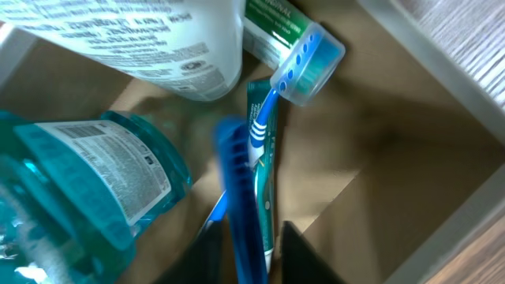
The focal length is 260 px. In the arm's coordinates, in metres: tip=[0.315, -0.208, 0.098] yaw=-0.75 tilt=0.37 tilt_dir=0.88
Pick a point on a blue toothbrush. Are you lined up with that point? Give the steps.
Blue toothbrush: pixel (298, 79)
Spot straight below the gripper: (254, 185)
Error right in the image ~ 0.023 m
Error up in the image ~ 0.062 m
Image right, in the arm's axes = (cos(yaw), sin(yaw)) = (cos(-0.75), sin(-0.75)) = (0.732, -0.682)
Image up, in the arm's axes = (-sin(yaw), cos(yaw)) = (0.682, 0.732)
Move = error right * image right + error up * image up = 0.023 * (0.732, -0.682) + 0.062 * (0.682, 0.732) = (0.059, 0.030) m
New position = tip + move = (0.315, -0.208) + (0.059, 0.030) = (0.374, -0.178) m
Length of the move = sqrt(0.059**2 + 0.030**2) = 0.066 m
Lined up (within 0.02 m)? 0.066 >= 0.02, so no
